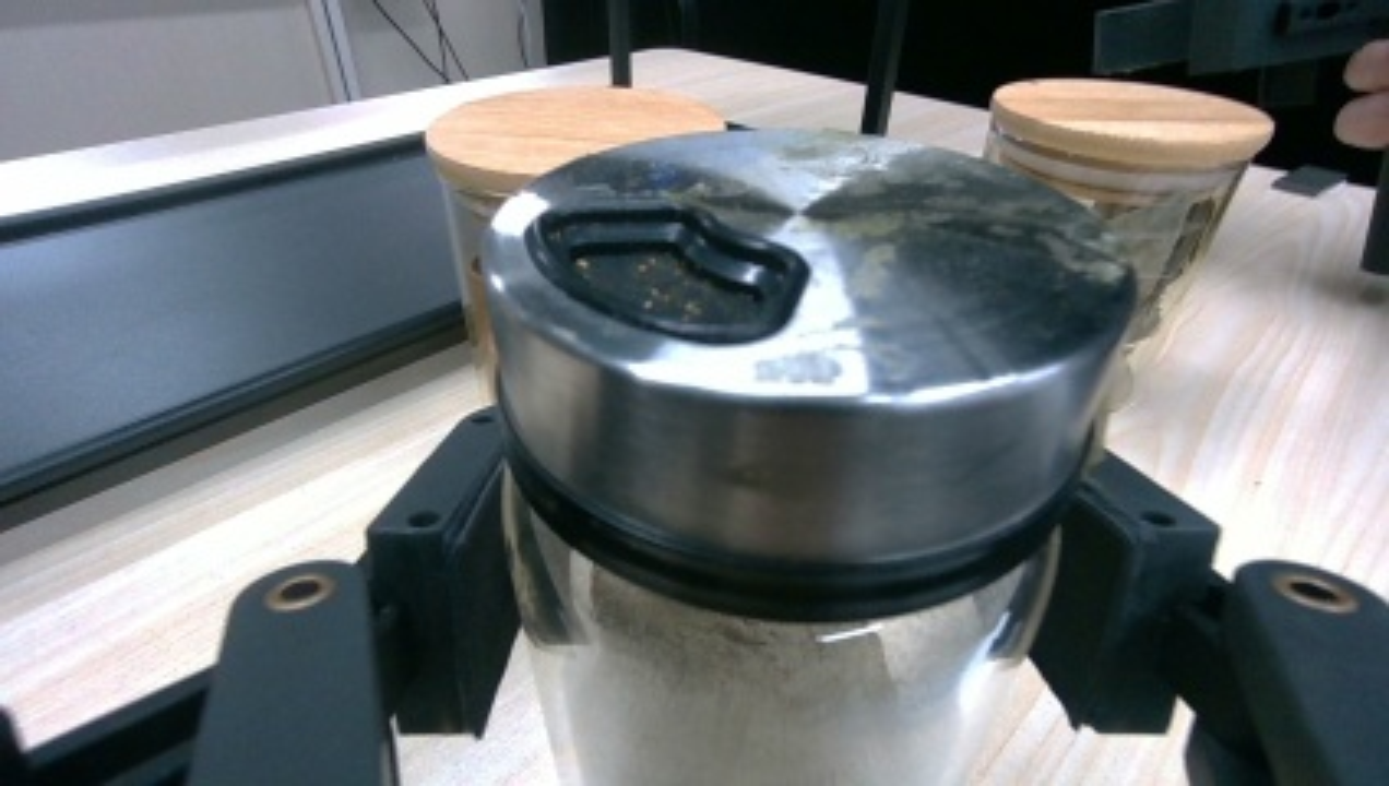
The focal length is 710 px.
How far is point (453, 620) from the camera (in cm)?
7.6
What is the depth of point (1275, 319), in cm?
31.9
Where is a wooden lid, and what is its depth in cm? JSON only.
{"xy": [1063, 112], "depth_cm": 23.3}
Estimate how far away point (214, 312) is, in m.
0.30
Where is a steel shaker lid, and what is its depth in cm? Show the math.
Position in the image: (814, 309)
Edges: (502, 358), (1108, 358)
Size in pixels = 1108 - 502 = 606 px
Real size ~ 5.4 cm
Depth = focal length * real size / size in pixels = 710 * 5.4 / 606 = 6.3 cm
